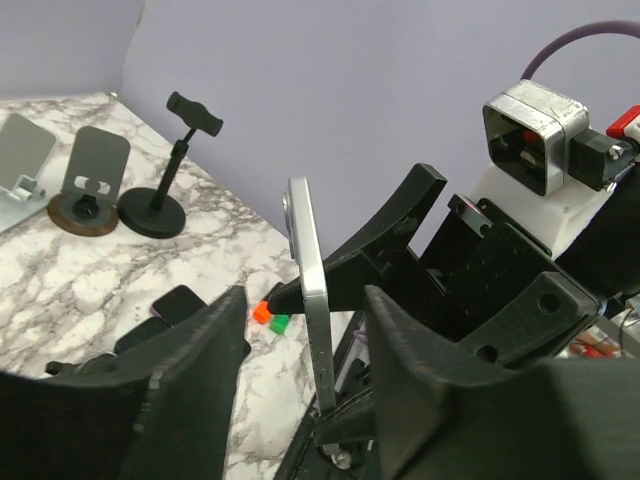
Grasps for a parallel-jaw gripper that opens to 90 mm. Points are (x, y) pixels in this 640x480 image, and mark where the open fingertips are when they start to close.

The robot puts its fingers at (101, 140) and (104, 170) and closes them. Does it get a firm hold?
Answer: Yes

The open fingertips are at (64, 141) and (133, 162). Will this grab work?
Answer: Yes

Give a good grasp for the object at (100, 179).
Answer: [[67, 142], [131, 163]]

